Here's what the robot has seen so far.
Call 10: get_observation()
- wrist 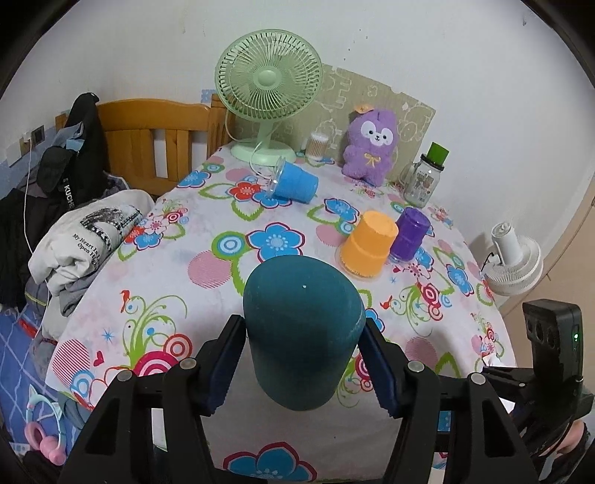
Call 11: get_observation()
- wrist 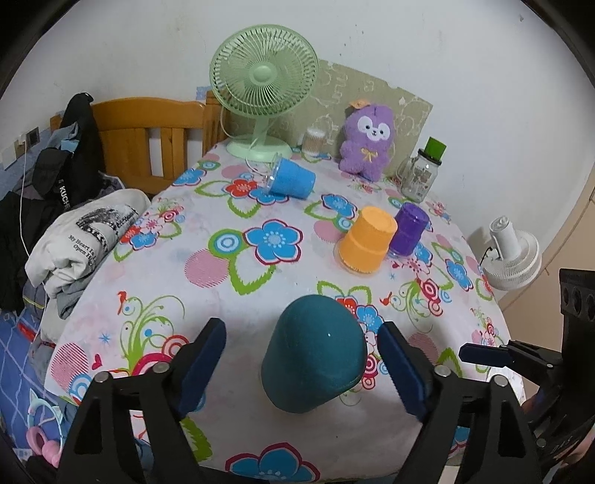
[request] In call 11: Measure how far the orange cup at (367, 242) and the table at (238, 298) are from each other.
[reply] 17.0 cm
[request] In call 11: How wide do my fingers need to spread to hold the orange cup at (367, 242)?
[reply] 6.0 cm
